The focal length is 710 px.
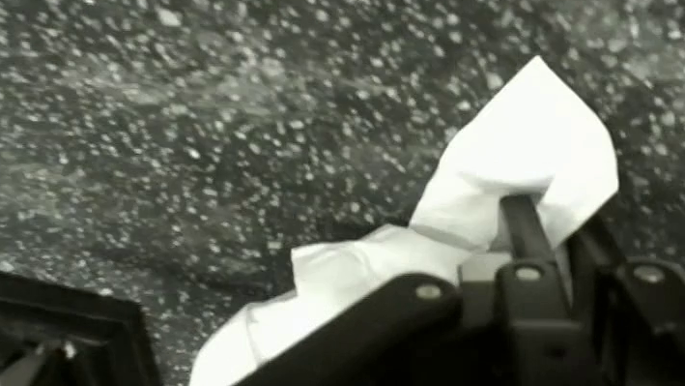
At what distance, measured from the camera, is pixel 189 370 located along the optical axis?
10.61 inches

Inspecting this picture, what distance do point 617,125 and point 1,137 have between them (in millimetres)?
181

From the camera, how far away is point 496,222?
172 mm

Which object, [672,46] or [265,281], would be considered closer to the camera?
[672,46]

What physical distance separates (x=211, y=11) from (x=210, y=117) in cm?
3.1

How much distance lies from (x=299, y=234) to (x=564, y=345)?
0.117 meters

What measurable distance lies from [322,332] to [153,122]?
11.0 centimetres

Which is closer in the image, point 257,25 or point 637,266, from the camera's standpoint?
point 637,266

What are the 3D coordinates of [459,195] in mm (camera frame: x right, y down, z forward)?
(28, 1, 169)

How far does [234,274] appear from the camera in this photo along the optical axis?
0.228 m

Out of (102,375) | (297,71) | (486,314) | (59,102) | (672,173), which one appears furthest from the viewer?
(102,375)

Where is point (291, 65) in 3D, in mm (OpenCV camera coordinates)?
(-12, -31, 172)

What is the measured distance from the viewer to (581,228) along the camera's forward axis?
152mm

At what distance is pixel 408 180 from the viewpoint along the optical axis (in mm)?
180

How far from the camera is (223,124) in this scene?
192 millimetres

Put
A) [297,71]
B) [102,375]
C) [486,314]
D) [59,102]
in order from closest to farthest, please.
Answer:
[486,314] → [297,71] → [59,102] → [102,375]

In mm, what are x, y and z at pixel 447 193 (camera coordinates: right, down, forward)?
(25, 0, 169)

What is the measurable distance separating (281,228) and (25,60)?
0.084 meters

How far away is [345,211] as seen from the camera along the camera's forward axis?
0.639 ft

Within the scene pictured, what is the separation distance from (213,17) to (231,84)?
0.018 m

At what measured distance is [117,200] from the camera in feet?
0.744

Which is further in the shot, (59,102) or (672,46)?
(59,102)

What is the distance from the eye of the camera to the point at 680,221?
6.21 inches
